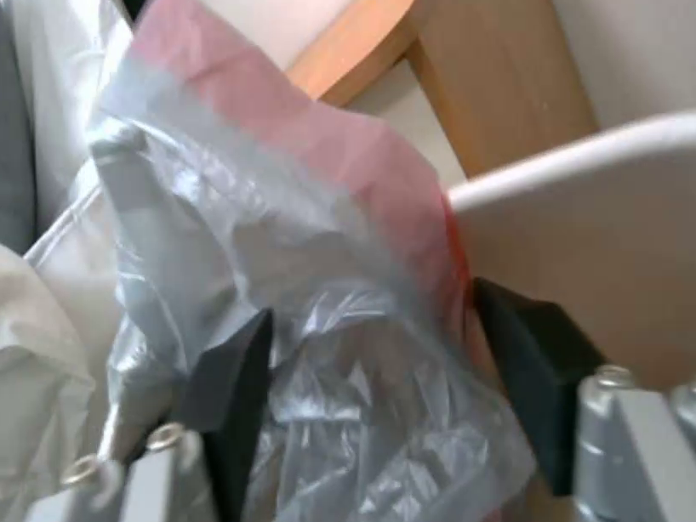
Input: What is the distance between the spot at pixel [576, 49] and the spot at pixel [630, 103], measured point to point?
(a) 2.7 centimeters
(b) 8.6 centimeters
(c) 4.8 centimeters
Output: b
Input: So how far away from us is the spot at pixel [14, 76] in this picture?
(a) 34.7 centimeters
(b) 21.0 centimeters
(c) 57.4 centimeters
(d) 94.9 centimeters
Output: c
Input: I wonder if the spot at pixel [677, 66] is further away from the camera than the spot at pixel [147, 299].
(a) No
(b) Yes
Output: b
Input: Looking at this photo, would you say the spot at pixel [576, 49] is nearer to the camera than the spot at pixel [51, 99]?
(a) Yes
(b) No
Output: a
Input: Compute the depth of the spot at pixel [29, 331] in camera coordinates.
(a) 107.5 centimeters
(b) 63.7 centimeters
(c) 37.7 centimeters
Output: c
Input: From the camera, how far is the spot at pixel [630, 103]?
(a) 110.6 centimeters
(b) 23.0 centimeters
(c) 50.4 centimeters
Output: c
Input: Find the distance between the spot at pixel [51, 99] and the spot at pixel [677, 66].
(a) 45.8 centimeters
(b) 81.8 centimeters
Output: b
